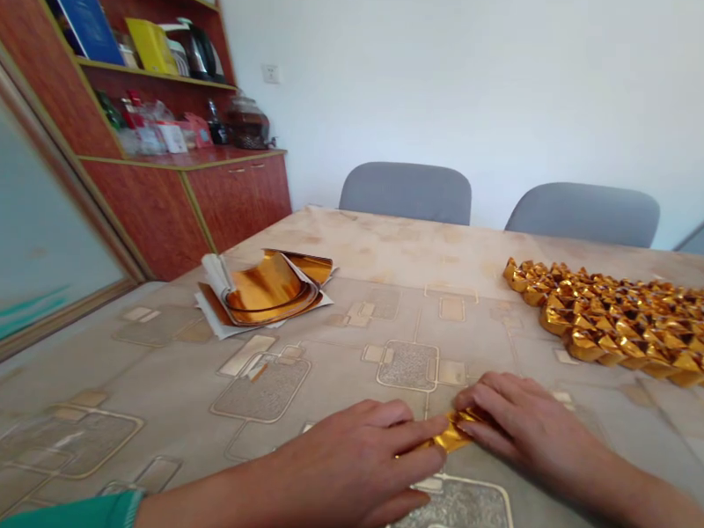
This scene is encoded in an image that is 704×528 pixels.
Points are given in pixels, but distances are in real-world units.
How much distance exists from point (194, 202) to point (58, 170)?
46.6 cm

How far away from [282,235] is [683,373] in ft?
2.289

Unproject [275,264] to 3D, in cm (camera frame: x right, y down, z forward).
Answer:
(-11.7, 0.1, 46.4)

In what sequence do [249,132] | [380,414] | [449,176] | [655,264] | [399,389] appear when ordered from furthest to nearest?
[249,132] > [449,176] > [655,264] > [399,389] > [380,414]

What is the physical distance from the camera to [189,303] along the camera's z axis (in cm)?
41.9

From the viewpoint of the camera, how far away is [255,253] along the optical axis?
22.16 inches

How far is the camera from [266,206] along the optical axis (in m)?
1.736

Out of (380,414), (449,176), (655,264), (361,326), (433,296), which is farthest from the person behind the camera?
(449,176)

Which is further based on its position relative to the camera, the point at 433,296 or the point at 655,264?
the point at 655,264

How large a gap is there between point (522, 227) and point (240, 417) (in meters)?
0.841

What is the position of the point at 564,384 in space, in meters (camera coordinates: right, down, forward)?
(0.240, 0.182, 0.272)

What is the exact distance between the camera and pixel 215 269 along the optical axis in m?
0.394

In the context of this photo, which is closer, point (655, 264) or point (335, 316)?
point (335, 316)

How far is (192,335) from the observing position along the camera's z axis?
35.9 centimetres

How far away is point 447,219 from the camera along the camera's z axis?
2.816 feet

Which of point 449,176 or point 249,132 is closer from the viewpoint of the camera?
point 449,176

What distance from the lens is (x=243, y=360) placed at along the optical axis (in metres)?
0.322

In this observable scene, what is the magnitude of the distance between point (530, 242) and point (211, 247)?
1.267 metres

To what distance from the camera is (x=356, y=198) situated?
88.0 centimetres

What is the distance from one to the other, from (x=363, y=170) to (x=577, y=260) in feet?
2.188

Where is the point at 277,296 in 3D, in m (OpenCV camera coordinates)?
(-0.094, 0.058, 0.383)

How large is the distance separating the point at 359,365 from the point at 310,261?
9.89 inches

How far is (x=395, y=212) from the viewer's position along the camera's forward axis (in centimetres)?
87.6
